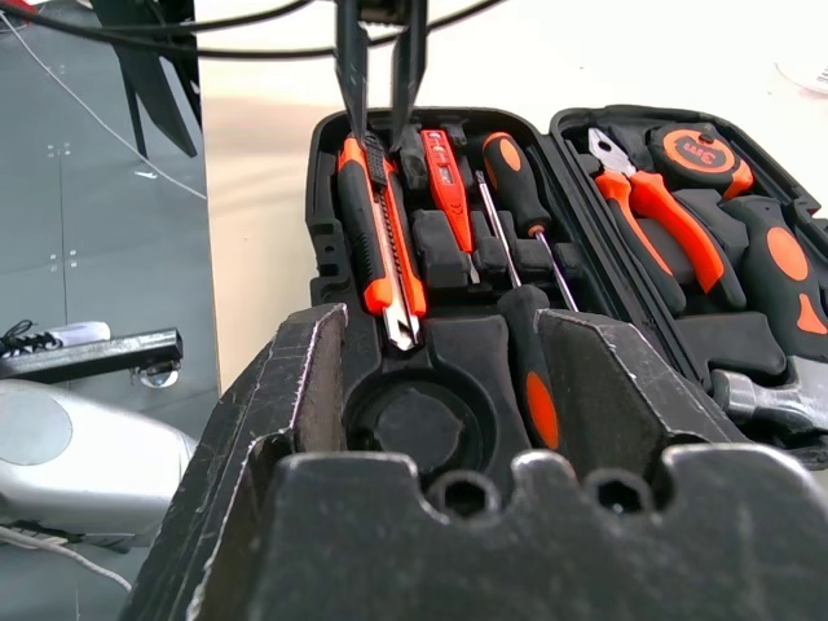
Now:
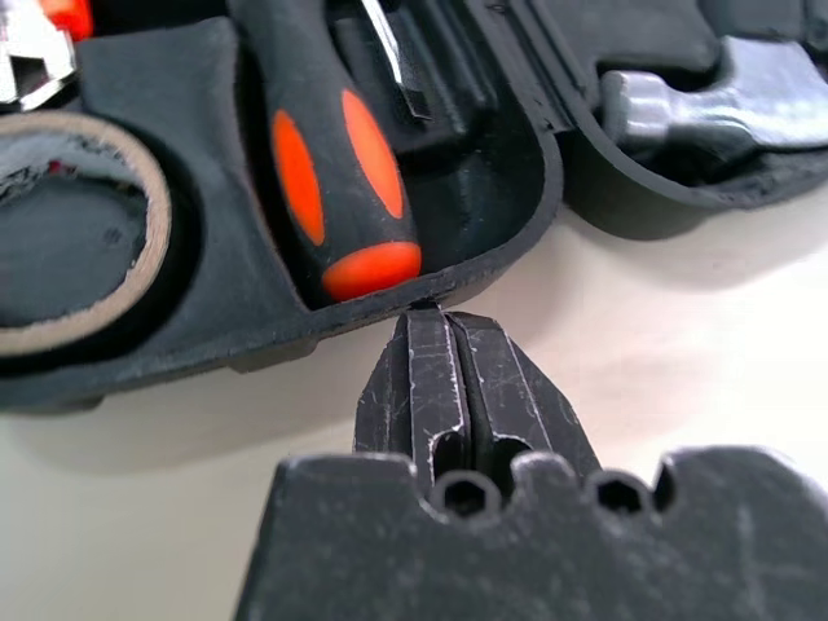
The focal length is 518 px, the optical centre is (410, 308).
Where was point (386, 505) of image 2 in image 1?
on the gripper
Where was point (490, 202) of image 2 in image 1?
hidden
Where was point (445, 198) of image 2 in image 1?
hidden
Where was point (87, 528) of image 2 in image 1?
out of view
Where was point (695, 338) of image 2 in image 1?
out of view
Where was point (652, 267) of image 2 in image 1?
hidden
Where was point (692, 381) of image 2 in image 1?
out of view
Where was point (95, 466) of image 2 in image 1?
out of view
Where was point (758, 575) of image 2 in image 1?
on the gripper
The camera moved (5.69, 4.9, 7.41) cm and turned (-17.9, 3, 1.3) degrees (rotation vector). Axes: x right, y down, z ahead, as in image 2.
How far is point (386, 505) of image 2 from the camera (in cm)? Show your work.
Match in image 1: it moves with the camera, so can't triangulate
Depth by eye ≈ 5.5 cm
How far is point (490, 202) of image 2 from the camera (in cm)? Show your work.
Match in image 1: hidden, so can't triangulate
Depth by eye ≈ 13.2 cm
